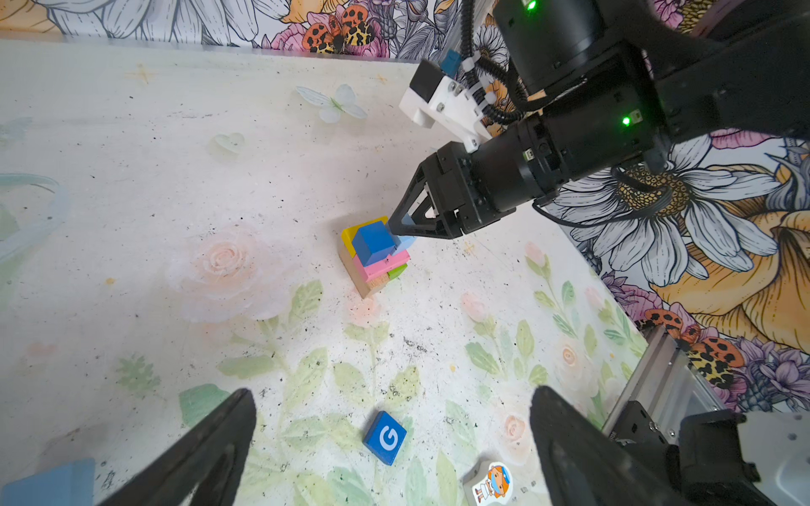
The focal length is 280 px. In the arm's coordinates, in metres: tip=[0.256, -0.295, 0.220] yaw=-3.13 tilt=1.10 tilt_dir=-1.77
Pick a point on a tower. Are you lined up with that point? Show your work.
Tower: at (372, 262)
Where the gripper would land if it went straight down: (304, 435)
Offset right in the image: about 0.040 m
Offset up in the image: about 0.143 m
Image right, in the arm's axes = (cos(yaw), sin(yaw)) = (cos(-3.13), sin(-3.13)) = (-1.000, -0.012)
Image up, in the arm's axes = (-sin(yaw), cos(yaw)) = (0.012, -1.000)
Move = offset right * image right + offset up * image up = 0.040 * (-1.000, -0.012) + 0.143 * (0.012, -1.000) = (-0.038, -0.143) m
Goal = tip + move = (0.256, -0.295) + (-0.038, -0.143) = (0.218, -0.438) m
Length of the move = sqrt((-0.038)^2 + (-0.143)^2) = 0.148 m
Lined up (within 0.02 m)? 0.148 >= 0.02, so no
